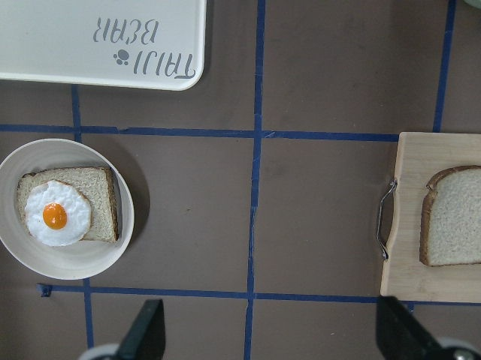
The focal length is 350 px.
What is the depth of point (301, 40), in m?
0.443
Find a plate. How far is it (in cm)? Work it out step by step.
Location: (79, 260)
Opposite edges: (66, 139), (66, 279)
Apparent size = 279 − 139 = 140 px
Actual size ≈ 19.8 cm
Depth = focal length × actual size ÷ apparent size = 350 × 19.8 ÷ 140 = 49.5 cm
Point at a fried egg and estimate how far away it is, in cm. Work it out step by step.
Location: (57, 210)
Opposite edges: (25, 213), (90, 213)
Apparent size = 90 − 25 = 65 px
Actual size ≈ 9.1 cm
Depth = focal length × actual size ÷ apparent size = 350 × 9.1 ÷ 65 = 49.0 cm
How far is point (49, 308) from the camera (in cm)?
53.0
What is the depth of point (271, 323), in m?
0.523
